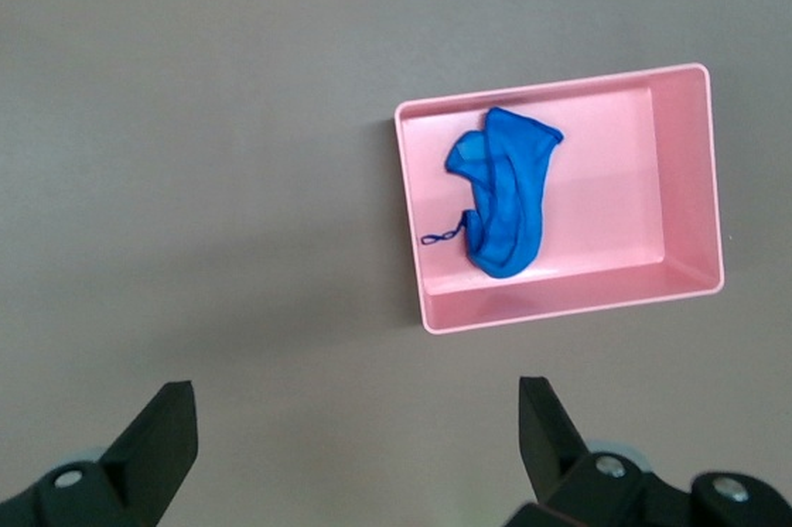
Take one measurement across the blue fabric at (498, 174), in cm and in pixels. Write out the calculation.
Actual size ≈ 17.9 cm
Opposite edges: (480, 267), (511, 113)
Size in pixels = √((511 - 480)² + (267 - 113)²) = 157 px
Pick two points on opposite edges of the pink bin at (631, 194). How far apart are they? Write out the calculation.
Actual size ≈ 33.0 cm
Opposite edges: (410, 219), (714, 179)
Size in pixels = √((714 - 410)² + (219 - 179)²) = 307 px
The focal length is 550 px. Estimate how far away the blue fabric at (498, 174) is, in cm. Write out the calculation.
Depth = focal length × actual size / size in pixels = 550 × 17.9 / 157 = 62.7 cm
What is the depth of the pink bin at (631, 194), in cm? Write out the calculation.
Depth = focal length × actual size / size in pixels = 550 × 33.0 / 307 = 59.1 cm
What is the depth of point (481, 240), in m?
0.626
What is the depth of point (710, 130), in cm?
55.6
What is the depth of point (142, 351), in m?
0.663
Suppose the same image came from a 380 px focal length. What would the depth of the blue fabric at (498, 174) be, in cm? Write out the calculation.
Depth = focal length × actual size / size in pixels = 380 × 17.9 / 157 = 43.3 cm
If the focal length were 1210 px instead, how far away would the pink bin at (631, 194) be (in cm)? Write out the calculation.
Depth = focal length × actual size / size in pixels = 1210 × 33.0 / 307 = 130.1 cm
